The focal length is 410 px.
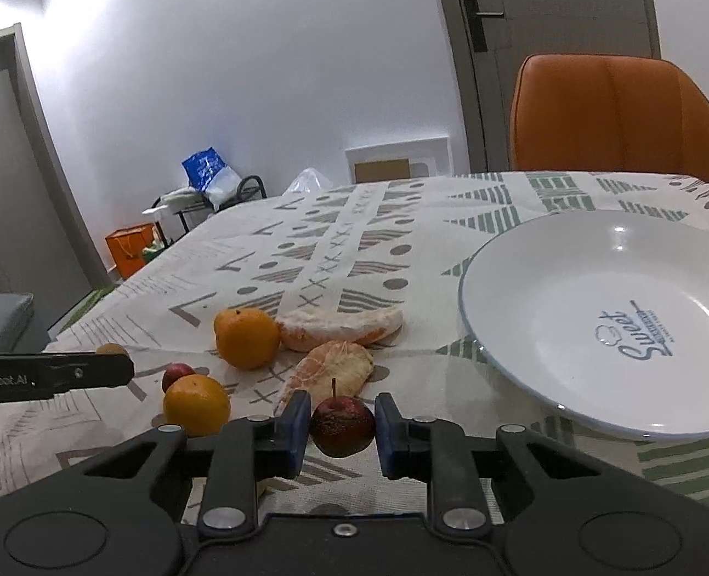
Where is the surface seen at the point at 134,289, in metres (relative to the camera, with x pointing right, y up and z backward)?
(-0.253, 0.000, -0.423)

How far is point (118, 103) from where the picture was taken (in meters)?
1.904

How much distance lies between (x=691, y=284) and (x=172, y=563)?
303mm

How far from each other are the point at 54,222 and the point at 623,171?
2954mm

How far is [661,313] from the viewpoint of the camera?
205 millimetres

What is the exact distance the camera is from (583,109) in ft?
1.988

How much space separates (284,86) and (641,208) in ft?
5.525

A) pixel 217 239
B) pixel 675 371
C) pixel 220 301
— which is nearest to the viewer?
pixel 675 371

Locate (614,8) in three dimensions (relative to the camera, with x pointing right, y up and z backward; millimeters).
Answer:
(1017, 1099, -1064)

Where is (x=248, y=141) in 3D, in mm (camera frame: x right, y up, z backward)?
(-515, 719, -1867)

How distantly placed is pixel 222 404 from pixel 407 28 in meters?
1.648

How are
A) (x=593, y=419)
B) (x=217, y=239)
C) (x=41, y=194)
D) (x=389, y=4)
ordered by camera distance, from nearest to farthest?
(x=593, y=419), (x=217, y=239), (x=389, y=4), (x=41, y=194)

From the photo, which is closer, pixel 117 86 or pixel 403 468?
pixel 403 468

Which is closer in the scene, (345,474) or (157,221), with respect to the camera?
(345,474)

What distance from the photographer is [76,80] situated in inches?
73.80

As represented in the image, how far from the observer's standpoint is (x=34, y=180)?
199.7 centimetres

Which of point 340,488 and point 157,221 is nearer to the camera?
point 340,488

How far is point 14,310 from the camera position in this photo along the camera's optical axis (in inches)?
44.90

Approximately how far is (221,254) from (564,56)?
70.5cm

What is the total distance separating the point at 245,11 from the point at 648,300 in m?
1.919

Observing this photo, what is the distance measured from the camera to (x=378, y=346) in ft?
0.834

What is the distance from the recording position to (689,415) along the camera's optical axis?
0.140 metres

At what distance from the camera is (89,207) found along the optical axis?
2.353 metres
